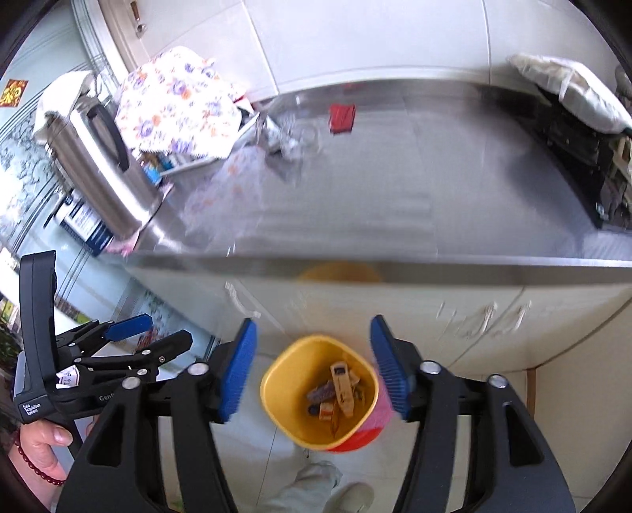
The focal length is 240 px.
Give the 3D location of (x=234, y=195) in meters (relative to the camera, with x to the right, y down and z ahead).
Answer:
(-0.126, -0.100, 0.354)

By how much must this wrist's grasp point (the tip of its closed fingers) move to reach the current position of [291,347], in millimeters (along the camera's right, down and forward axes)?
(-53, 148, 361)

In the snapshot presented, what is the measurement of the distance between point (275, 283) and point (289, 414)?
35.0cm

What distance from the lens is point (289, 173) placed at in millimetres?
348

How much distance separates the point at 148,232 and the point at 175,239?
114 millimetres

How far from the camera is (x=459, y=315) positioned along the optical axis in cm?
30.8

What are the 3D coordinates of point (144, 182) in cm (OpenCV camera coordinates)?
(-35.4, -16.0, 39.1)

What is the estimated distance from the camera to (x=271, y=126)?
0.347 metres

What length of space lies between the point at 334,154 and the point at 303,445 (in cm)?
50.4

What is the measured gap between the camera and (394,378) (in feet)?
0.257

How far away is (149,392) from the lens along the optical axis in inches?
2.42

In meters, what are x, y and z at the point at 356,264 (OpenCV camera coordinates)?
(0.040, 0.005, 0.233)

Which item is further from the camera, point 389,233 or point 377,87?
point 377,87

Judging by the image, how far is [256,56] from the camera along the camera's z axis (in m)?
0.465

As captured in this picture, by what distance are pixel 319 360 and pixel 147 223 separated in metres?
0.499

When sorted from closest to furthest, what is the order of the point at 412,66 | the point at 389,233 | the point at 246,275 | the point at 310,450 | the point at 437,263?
the point at 437,263 → the point at 389,233 → the point at 246,275 → the point at 412,66 → the point at 310,450

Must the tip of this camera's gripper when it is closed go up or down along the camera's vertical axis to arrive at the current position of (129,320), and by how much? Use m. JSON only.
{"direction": "down", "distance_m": 0.025}

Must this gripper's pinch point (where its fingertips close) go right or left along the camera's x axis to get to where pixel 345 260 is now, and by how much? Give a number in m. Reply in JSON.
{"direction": "right", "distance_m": 0.027}

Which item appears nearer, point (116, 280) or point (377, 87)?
point (377, 87)

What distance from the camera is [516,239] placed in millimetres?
184

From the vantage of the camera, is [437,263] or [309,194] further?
[309,194]

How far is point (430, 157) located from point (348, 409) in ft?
1.913

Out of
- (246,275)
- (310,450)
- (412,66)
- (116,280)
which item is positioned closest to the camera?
(246,275)

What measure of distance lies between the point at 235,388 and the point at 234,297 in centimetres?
37.5

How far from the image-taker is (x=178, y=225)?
1.157ft

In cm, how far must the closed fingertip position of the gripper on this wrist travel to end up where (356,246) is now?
12.0

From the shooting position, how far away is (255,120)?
57.2 centimetres
